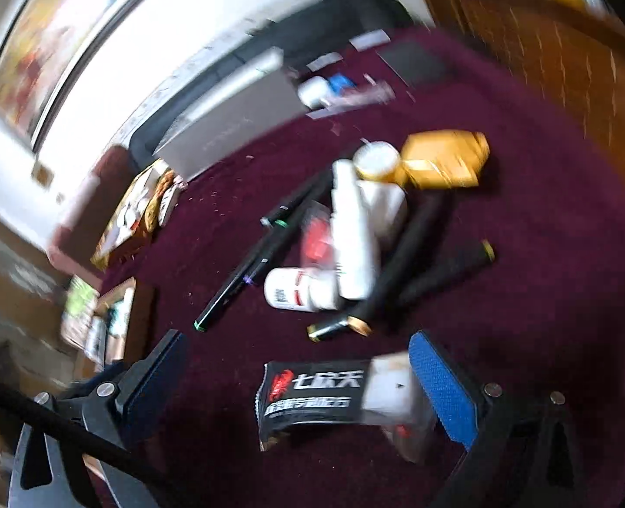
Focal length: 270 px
Farther one, the point at (202, 323) or the point at (195, 429)?
Answer: the point at (202, 323)
What's the camera depth reading for the point at (397, 275) (inches)?
Answer: 7.0 inches
Compute the depth of the point at (427, 89) in camera coordinates. (Unit: inches)
Answer: 11.7 inches
Now find how far the point at (185, 445) is from the point at (460, 395). (Unit: inches)
Answer: 10.8 inches
What depth would a depth sensor at the camera report for the point at (460, 395) (inches)?
Answer: 2.6 inches
I want to know how far the point at (195, 429) is from the point at (284, 335). (Unit: inches)
Answer: 5.6 inches
